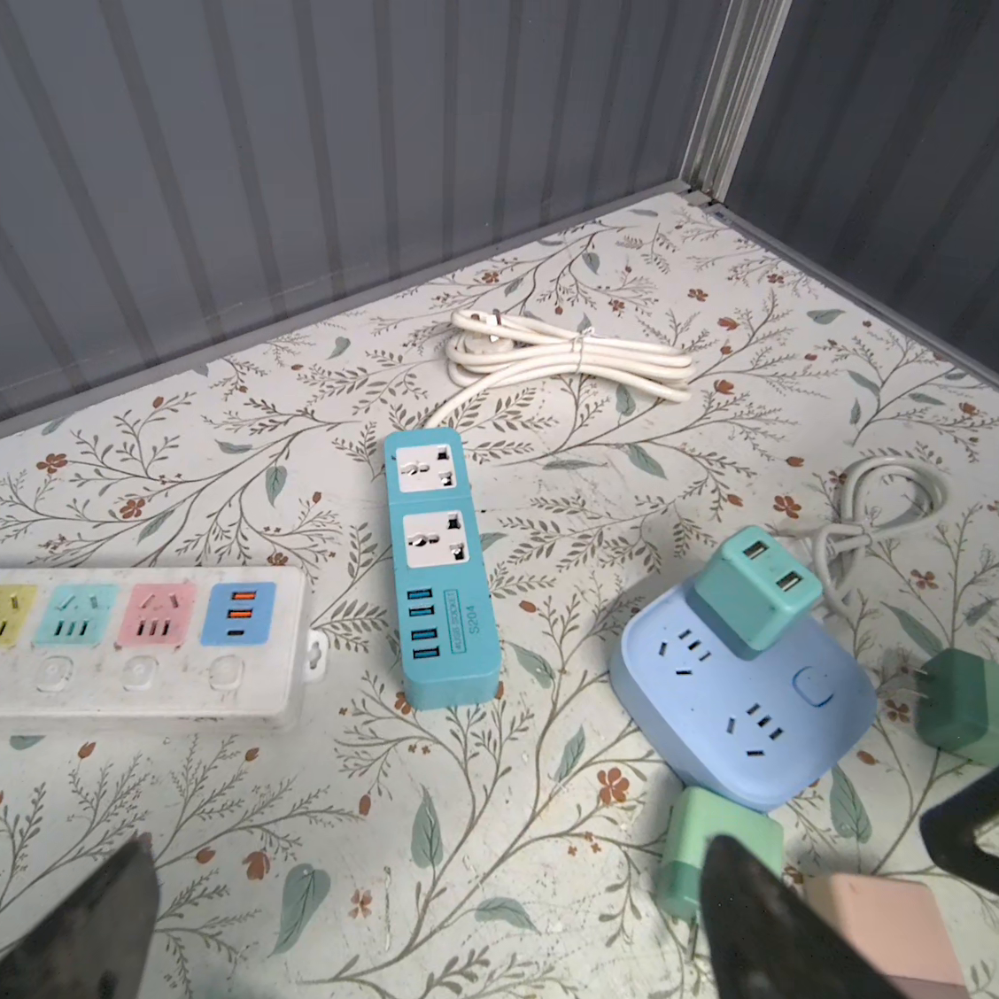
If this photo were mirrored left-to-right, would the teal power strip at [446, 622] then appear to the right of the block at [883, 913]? Yes.
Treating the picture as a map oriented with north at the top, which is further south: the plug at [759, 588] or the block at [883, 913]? The block.
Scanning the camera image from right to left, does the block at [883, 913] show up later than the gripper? No.
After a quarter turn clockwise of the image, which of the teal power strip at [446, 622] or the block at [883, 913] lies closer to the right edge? The teal power strip.
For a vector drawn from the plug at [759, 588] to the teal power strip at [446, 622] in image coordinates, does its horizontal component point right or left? Left.
